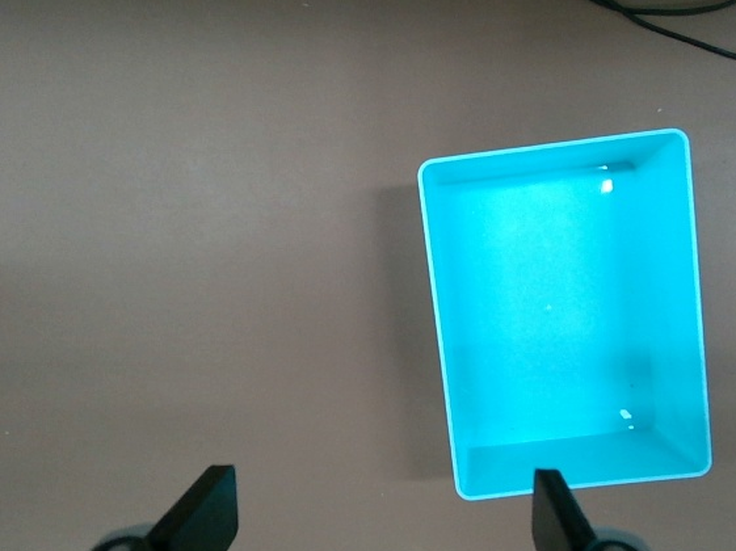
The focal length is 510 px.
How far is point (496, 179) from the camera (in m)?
0.55
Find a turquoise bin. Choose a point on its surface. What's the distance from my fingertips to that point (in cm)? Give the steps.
Where the fingertips would meet: pixel (389, 480), depth: about 16.4 cm
Turquoise bin: pixel (444, 331), depth: about 48.7 cm
Forward = object depth - fingertip depth = 48.7 - 16.4 = 32.3 cm
Right of the fingertips: about 3.1 cm
Down from the fingertips: about -2.6 cm
Straight-line distance = sqrt(forward^2 + right^2 + down^2) = sqrt(32.3^2 + 3.1^2 + (-2.6)^2) = 32.6 cm
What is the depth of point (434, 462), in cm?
58.3
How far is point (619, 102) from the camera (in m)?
0.54
